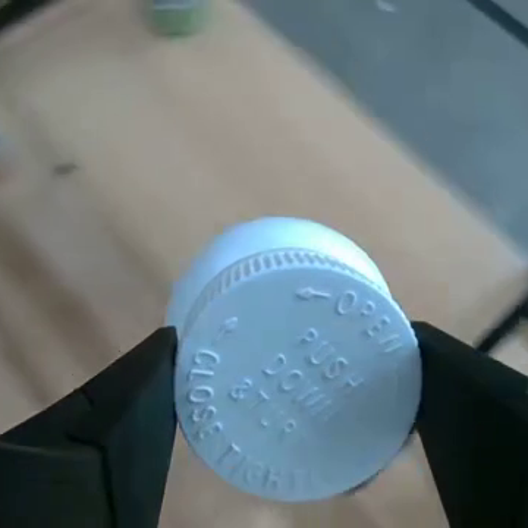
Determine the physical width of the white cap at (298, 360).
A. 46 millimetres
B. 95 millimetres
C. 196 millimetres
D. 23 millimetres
A. 46 millimetres
